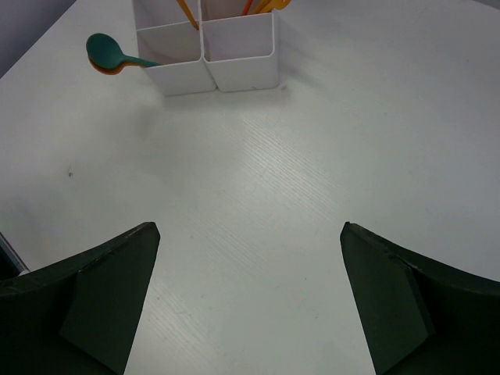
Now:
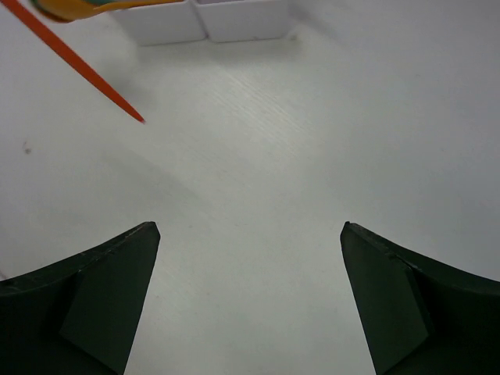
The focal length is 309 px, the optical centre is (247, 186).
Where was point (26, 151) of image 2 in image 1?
[69, 175]
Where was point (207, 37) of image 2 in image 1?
[217, 88]
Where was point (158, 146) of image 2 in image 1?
[172, 171]
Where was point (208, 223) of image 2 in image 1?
[207, 233]
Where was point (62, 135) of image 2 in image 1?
[98, 162]
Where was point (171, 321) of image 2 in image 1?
[168, 322]
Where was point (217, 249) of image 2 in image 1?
[213, 257]
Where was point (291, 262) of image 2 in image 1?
[277, 270]
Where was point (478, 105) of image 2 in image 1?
[439, 136]
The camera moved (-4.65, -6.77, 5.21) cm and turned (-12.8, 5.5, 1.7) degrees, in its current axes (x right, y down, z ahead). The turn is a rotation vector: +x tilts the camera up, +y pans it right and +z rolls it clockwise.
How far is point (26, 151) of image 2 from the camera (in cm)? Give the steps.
In image 1: (69, 175)
Lens distortion: small
Corrected for the turn = (69, 175) rotated by (12.8, -5.5, -1.7) degrees = (19, 107)
Parallax in y = 107 - 151 = -44 px
Pixels from centre = 107 - 186 = -79 px
Depth = (focal length × move down - pixels from centre × move ahead) / parallax = (309 × (-6.77) - (-79) × 5.21) / (-44) = (-2091.93 - (-411.59)) / (-44) = -1680.34 / (-44) = 38.2 cm
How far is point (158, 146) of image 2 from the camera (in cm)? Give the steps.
In image 1: (172, 171)
Lens distortion: small
Corrected for the turn = (172, 171) rotated by (12.8, -5.5, -1.7) degrees = (135, 101)
Parallax in y = 101 - 146 = -45 px
Pixels from centre = 101 - 186 = -85 px
Depth = (focal length × move down - pixels from centre × move ahead) / parallax = (309 × (-6.77) - (-85) × 5.21) / (-45) = (-2091.93 - (-442.85)) / (-45) = -1649.08 / (-45) = 36.6 cm
